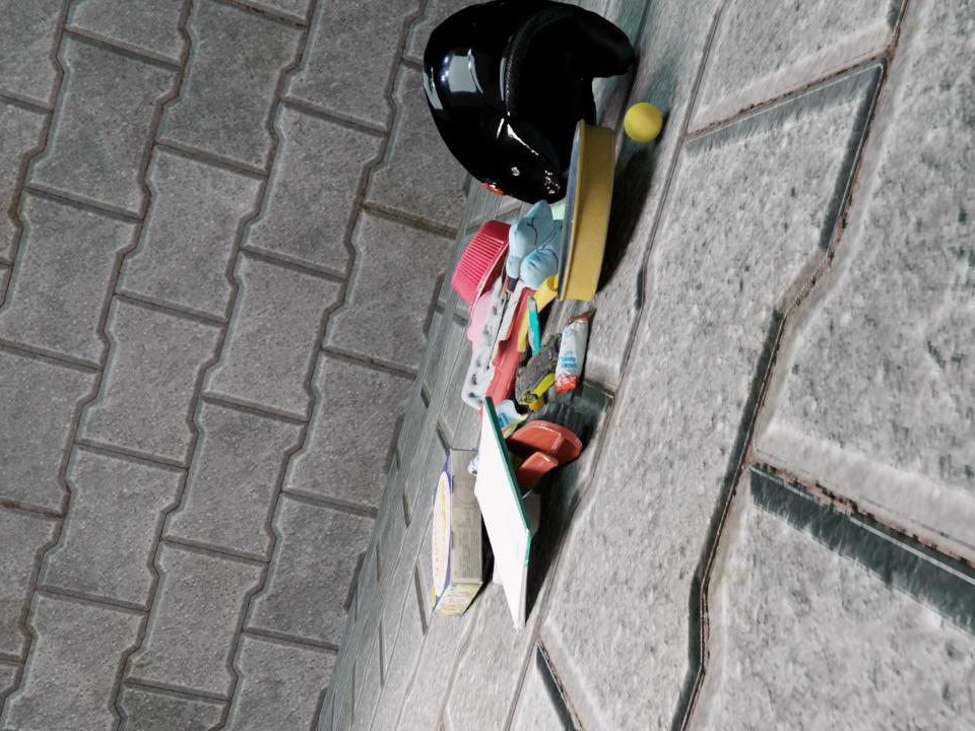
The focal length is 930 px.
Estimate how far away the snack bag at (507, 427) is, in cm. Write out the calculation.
Opposite edges: (521, 405), (522, 495)
Physical size parallel to the image plane ≈ 10.9 cm
Apparent size = √((522 - 521)² + (495 - 405)²) = 90 px
Depth = focal length × physical size / apparent size = 930 × 10.9 / 90 = 112.6 cm
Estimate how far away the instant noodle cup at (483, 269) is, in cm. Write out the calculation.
Opposite edges: (500, 221), (462, 298)
Physical size parallel to the image plane ≈ 14.6 cm
Apparent size = √((500 - 462)² + (298 - 221)²) = 86 px
Depth = focal length × physical size / apparent size = 930 × 14.6 / 86 = 157.9 cm
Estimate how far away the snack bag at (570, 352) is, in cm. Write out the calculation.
Opposite edges: (579, 315), (564, 393)
Physical size parallel to the image plane ≈ 8.8 cm
Apparent size = √((579 - 564)² + (393 - 315)²) = 79 px
Depth = focal length × physical size / apparent size = 930 × 8.8 / 79 = 103.6 cm
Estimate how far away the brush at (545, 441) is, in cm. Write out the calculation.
Opposite edges: (515, 469), (584, 423)
Physical size parallel to the image plane ≈ 8.6 cm
Apparent size = √((584 - 515)² + (469 - 423)²) = 83 px
Depth = focal length × physical size / apparent size = 930 × 8.6 / 83 = 96.4 cm
